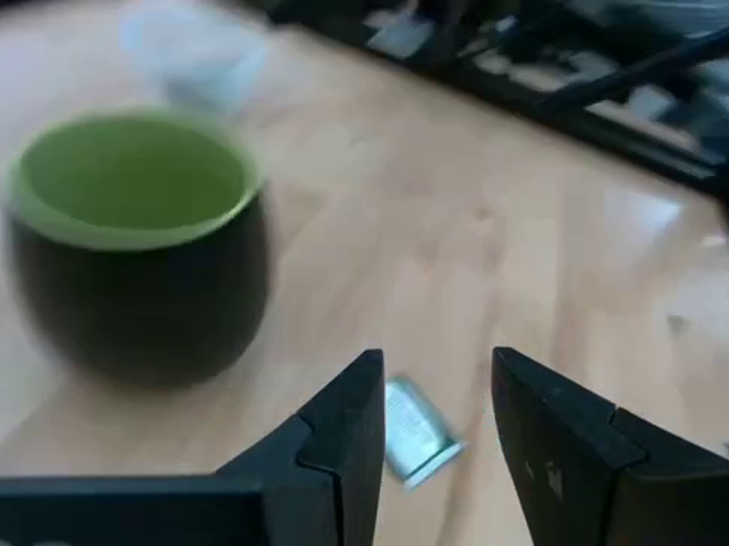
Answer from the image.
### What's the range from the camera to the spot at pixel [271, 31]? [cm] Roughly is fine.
Approximately 57 centimeters

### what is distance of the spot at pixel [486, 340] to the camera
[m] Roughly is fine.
Approximately 0.31 meters

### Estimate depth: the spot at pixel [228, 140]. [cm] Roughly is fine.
Approximately 22 centimeters

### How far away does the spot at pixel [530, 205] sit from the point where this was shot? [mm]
Approximately 439 millimeters

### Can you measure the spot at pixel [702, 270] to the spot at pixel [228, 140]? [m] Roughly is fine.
Approximately 0.43 meters

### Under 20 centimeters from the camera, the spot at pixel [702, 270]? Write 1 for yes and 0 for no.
0

